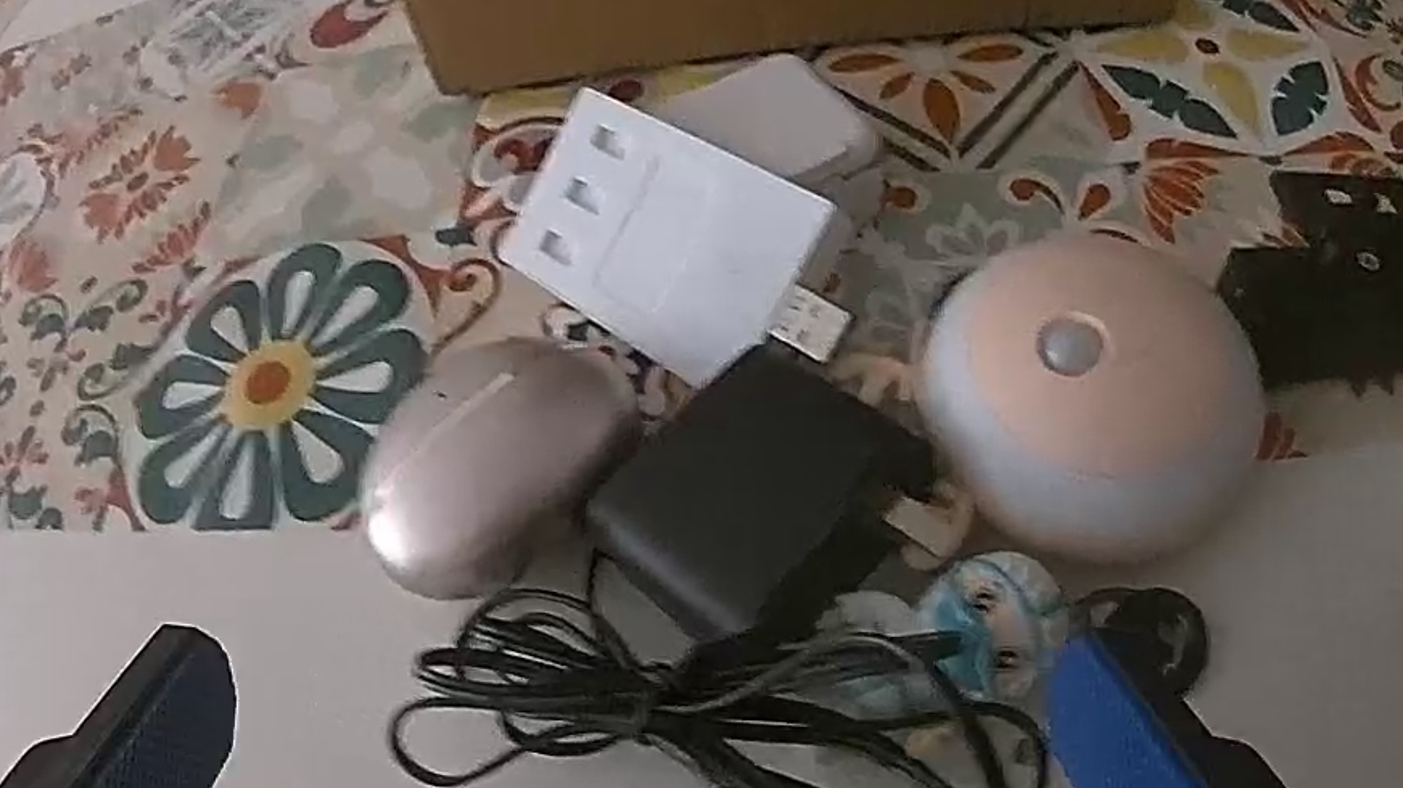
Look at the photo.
Query: Between the mouse @ (504, 439) and the white charger @ (647, 229), which is at greater depth?
Result: The white charger.
Query: How long is the mouse @ (504, 439)? Give it in cm.
Result: 6.1 centimeters.
Query: Measure the white charger @ (647, 229) to the mouse @ (504, 439), straight line. Give it in cm.
Result: 6.2 centimeters.
